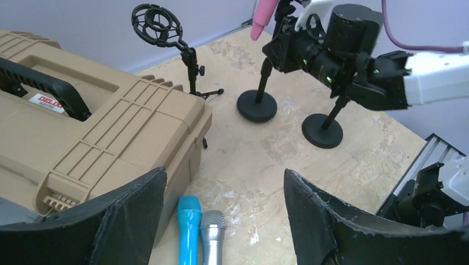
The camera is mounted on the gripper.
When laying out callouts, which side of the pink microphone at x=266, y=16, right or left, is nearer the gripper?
left

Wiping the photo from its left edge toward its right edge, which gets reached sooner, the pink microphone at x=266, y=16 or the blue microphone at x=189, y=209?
the blue microphone

